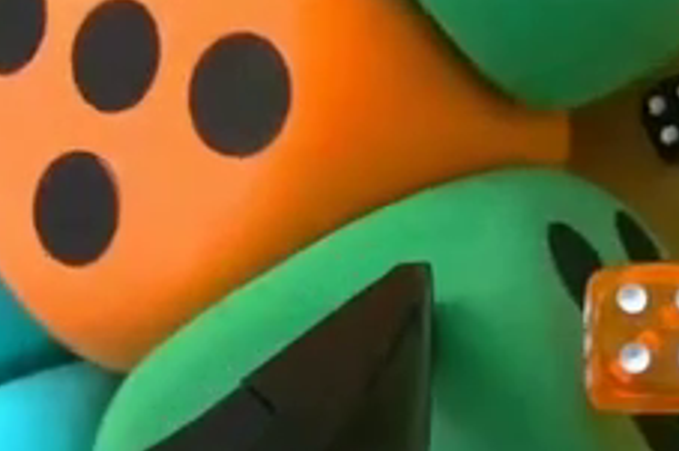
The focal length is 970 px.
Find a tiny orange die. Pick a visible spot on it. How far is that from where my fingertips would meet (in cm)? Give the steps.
Where the fingertips would meet: at (577, 299), depth ≈ 11.0 cm
Tiny orange die: at (659, 336), depth ≈ 9.7 cm
Forward = object depth - fingertip depth = 9.7 - 11.0 = -1.3 cm
Right of the fingertips ≈ 0.7 cm
Down from the fingertips ≈ 0.2 cm
Total distance = √(forward² + right² + down²) = √((-1.3)² + 0.7² + 0.2²) = 1.5 cm
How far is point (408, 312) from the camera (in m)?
0.09
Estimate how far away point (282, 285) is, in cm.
11.4
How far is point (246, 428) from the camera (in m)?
0.07
